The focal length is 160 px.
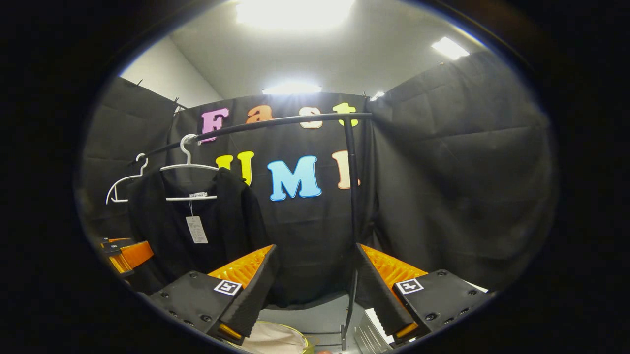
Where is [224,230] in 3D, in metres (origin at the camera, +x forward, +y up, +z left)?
(0.342, -0.147, 0.243)

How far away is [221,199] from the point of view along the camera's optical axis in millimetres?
354

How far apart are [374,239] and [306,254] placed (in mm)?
505

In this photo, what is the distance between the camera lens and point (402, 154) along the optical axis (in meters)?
0.87

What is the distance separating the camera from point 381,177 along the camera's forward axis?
1.00 meters

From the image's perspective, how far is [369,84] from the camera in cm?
245.0

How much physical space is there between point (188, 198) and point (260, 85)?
123.85 inches

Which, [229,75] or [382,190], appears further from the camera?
[229,75]

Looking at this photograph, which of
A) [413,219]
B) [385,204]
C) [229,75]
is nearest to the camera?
[413,219]

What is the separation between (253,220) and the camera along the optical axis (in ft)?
1.35

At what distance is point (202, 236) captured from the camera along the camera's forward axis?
307 mm

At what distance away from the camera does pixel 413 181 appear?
78.8cm

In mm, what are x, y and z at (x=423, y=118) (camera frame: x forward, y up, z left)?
(672, 398, -596)

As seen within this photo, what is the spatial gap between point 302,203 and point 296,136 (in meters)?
0.54

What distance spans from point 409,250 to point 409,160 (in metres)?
0.61

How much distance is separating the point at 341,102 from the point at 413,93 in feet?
2.14

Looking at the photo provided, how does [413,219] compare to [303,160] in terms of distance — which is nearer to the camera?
[413,219]

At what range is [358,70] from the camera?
6.798ft

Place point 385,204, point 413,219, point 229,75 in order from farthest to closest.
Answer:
point 229,75 → point 385,204 → point 413,219

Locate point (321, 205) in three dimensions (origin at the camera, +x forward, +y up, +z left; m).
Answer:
(1.008, -0.183, -0.025)

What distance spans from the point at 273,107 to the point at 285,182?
28.61 inches

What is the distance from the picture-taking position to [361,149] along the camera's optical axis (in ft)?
3.63

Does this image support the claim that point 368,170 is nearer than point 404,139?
No
